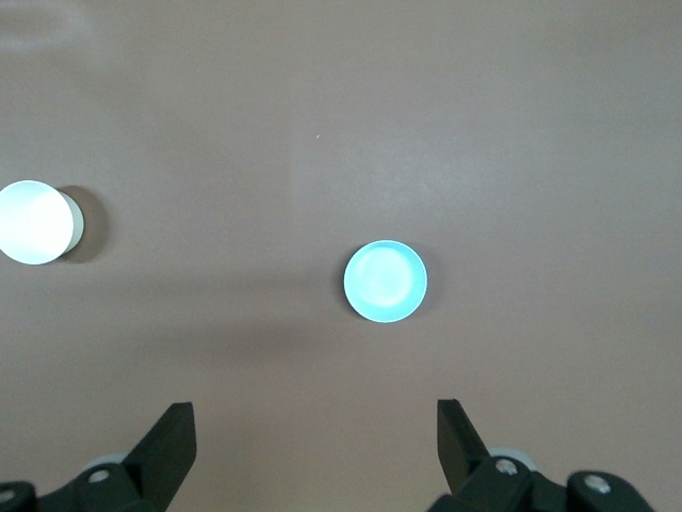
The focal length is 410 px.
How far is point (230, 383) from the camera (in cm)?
65.8
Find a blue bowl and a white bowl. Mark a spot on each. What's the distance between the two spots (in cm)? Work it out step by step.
Blue bowl: pixel (385, 281), depth ≈ 63.5 cm
White bowl: pixel (35, 221), depth ≈ 61.0 cm
Gap in the image plane ≈ 53.1 cm
Depth gap = 63.5 − 61.0 = 2.5 cm
Total distance = √(gap in the image plane² + depth gap²) = √(53.1² + 2.5²) = 53.2 cm
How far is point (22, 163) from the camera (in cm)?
62.6
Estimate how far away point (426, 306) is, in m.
0.644
